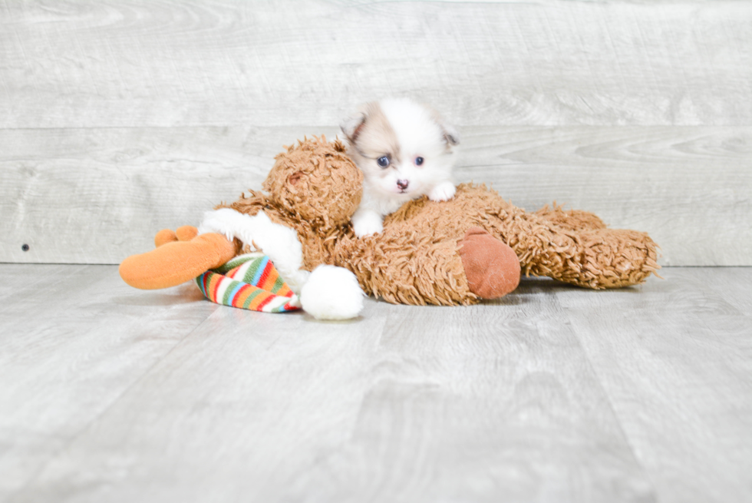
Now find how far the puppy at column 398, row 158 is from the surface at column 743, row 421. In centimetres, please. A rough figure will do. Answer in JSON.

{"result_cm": 45}

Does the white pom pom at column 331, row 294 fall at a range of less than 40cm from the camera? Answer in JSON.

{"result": false}

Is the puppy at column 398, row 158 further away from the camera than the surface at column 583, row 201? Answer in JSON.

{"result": false}

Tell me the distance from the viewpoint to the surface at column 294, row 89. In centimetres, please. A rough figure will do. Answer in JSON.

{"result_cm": 112}

